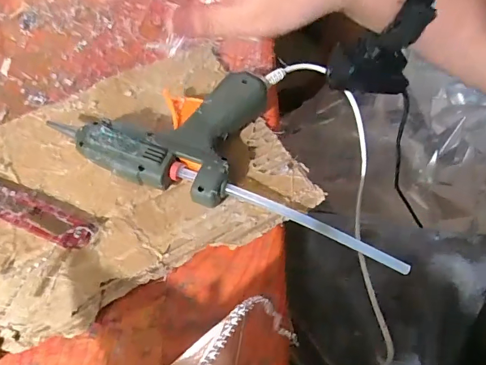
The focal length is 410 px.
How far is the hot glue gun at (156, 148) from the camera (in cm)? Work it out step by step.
Edges: (59, 131), (260, 78)
Physical size: about 15.8 cm
Size in the image = sqrt((260 - 59)^2 + (131 - 78)^2) = 208 px
Depth = focal length * physical size / size in the image = 410 * 15.8 / 208 = 31.1 cm
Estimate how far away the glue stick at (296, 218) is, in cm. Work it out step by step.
Edges: (181, 169), (410, 268)
Physical size: about 18.2 cm
Size in the image = sqrt((410 - 181)^2 + (268 - 169)^2) = 249 px
Depth = focal length * physical size / size in the image = 410 * 18.2 / 249 = 30.0 cm
